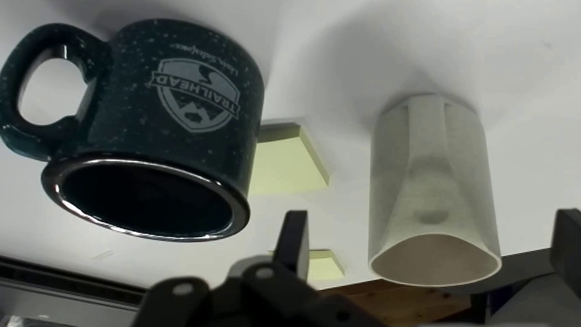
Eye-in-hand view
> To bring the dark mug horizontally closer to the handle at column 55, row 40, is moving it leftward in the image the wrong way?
no
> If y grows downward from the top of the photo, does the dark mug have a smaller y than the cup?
yes
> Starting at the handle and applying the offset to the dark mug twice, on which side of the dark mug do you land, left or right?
right
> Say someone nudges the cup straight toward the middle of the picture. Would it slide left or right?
left
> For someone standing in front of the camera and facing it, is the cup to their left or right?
left
